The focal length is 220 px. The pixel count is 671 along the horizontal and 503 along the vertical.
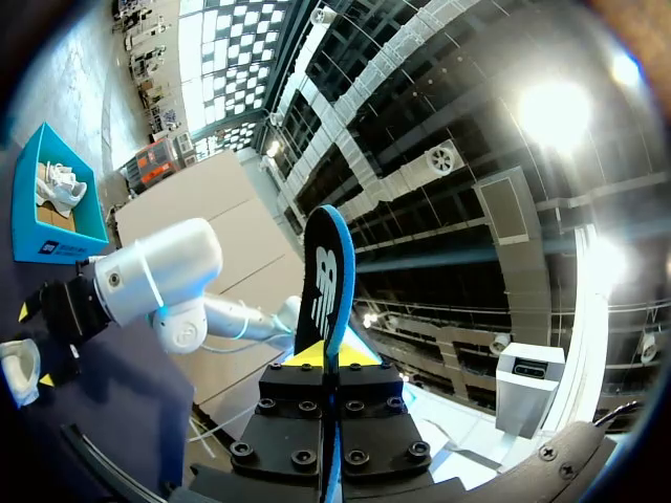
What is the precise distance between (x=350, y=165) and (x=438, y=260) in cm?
346.1

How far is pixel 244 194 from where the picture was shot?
7.340 feet

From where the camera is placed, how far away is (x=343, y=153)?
570.0cm

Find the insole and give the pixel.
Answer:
(322,304)

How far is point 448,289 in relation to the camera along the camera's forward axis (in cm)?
542.5

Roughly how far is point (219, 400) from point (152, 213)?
2.10 meters

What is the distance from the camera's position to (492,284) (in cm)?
429.3

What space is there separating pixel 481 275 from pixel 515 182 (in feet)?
7.82

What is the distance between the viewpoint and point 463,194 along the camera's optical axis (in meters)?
4.14

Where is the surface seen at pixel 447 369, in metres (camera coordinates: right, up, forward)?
(3.970, -3.932, 6.295)

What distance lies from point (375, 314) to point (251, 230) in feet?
23.03

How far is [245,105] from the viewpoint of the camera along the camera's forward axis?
621.3 centimetres

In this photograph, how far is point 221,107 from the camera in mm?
5520

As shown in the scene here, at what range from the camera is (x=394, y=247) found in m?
6.46

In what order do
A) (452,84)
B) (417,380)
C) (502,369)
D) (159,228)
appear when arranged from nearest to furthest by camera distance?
(502,369)
(159,228)
(452,84)
(417,380)

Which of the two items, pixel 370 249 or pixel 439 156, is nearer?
pixel 439 156

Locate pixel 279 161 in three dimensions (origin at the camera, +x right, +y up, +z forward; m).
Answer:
(-2.204, 3.875, 8.274)

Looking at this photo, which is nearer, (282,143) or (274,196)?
(282,143)
